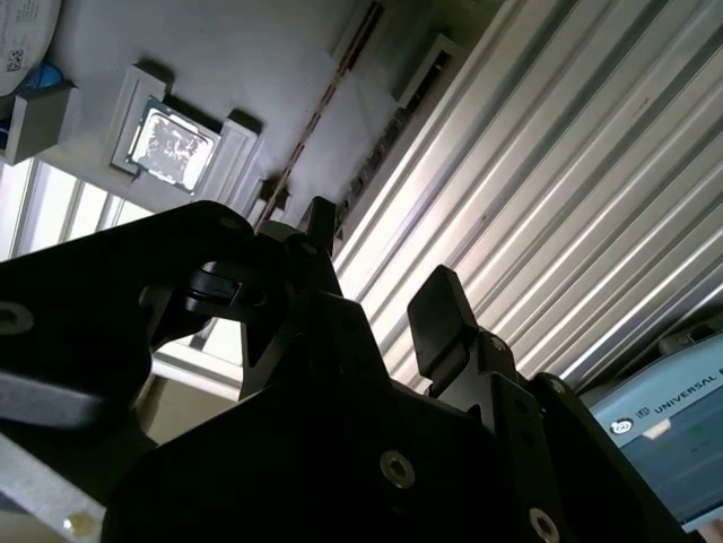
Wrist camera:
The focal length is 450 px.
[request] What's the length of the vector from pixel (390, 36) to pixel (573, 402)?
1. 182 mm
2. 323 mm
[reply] 1
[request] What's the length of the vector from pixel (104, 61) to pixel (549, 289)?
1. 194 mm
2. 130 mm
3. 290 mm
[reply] 3
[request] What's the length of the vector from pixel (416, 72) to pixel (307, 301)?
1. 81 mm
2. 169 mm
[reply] 2
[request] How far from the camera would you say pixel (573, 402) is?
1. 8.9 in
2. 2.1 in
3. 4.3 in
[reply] 3
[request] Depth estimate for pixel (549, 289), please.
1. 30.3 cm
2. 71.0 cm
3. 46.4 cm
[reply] 1
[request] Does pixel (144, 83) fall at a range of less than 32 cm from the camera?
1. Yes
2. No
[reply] 1
